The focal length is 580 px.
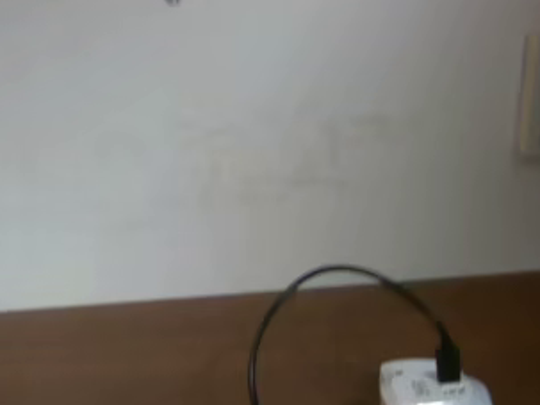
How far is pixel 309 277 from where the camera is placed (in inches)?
25.53

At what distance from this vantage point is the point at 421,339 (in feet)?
1.91

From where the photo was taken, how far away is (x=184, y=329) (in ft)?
2.00

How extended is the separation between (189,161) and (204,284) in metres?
0.15

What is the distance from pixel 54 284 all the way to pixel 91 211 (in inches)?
4.18

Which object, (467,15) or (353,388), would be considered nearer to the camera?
(353,388)

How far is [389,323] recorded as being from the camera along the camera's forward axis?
0.61 meters

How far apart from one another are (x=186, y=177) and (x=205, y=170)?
0.075ft

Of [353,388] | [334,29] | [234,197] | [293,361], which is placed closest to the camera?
[353,388]

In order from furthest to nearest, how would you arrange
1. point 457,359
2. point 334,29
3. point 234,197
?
1. point 234,197
2. point 334,29
3. point 457,359

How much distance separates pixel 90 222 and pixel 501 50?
461 millimetres

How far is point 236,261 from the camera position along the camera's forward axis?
66.8cm

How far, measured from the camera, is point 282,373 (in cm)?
53.3

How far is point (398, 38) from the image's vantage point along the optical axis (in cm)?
61.2

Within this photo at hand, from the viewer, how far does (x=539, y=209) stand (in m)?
0.69

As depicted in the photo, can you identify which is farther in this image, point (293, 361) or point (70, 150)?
point (70, 150)

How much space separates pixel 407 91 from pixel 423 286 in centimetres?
21.6

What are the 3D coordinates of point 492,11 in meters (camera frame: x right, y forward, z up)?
(0.212, 0.616, 0.184)

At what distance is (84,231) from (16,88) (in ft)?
0.56

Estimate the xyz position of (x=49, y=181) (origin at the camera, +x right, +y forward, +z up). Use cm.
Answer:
(-24.4, 61.3, 2.4)

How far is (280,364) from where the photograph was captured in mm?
548

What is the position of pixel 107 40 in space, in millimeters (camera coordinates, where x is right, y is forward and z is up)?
(-164, 576, 164)

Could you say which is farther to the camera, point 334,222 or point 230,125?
point 334,222
